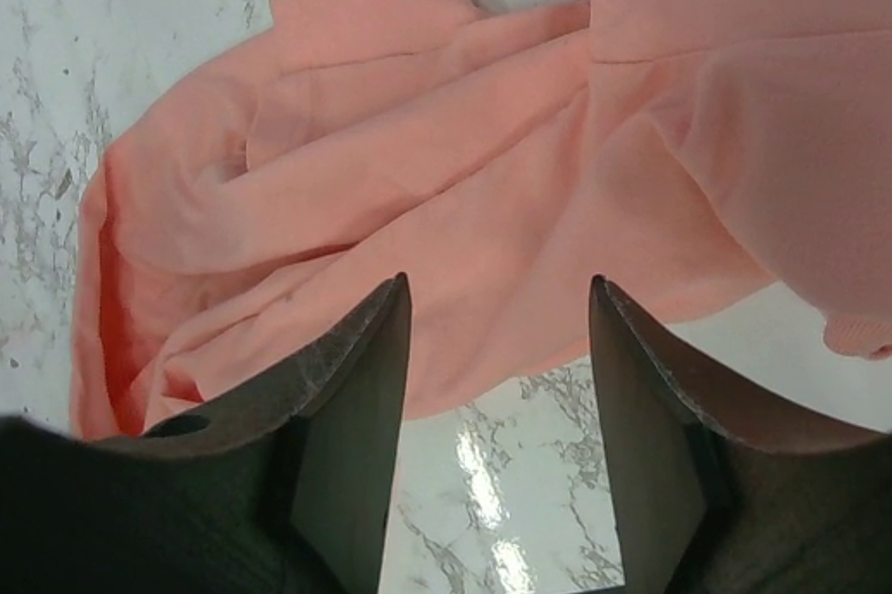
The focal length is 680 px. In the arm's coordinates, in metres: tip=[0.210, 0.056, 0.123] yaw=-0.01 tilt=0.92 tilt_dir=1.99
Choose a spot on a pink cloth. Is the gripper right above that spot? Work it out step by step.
Pink cloth: at (798, 88)
Spot straight below the gripper: (605, 256)
Error right in the image ≈ 0.058 m
Error up in the image ≈ 0.046 m
Image right, in the arm's axes = (cos(yaw), sin(yaw)) = (cos(-0.01), sin(-0.01)) = (1.000, -0.010)
Image up, in the arm's axes = (-sin(yaw), cos(yaw)) = (0.010, 1.000)
Move = error right · image right + error up · image up = 0.058 · (1.000, -0.010) + 0.046 · (0.010, 1.000) = (0.058, 0.045) m
Goal = tip + move = (0.210, 0.056) + (0.058, 0.045) = (0.268, 0.101) m
Distance to move = √(0.058² + 0.045²) = 0.073 m
Lined up (within 0.02 m)? 0.073 ≥ 0.02, so no
